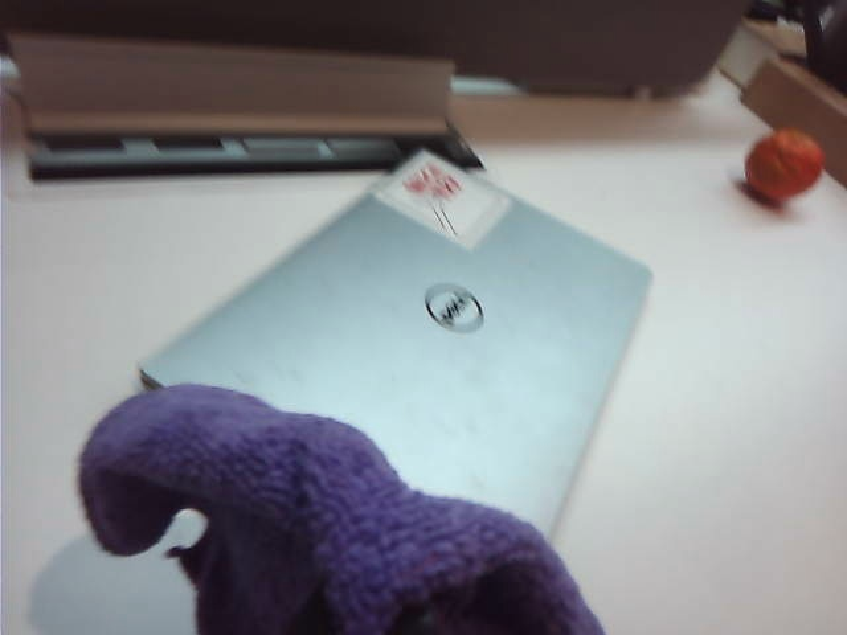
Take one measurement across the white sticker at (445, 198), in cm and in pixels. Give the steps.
Actual size ≈ 9.4 cm
Endpoints: (396, 172), (494, 225)
Apparent size = √((494 − 396)² + (225 − 172)²) = 111 px
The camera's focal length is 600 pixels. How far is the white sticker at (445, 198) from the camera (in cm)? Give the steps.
Distance = focal length × actual size / apparent size = 600 × 9.4 / 111 = 50.8 cm
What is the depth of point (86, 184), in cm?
43.1
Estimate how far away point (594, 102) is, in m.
0.77
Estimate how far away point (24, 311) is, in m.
0.35
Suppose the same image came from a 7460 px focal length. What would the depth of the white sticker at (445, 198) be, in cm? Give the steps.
Distance = focal length × actual size / apparent size = 7460 × 9.4 / 111 = 631.7 cm
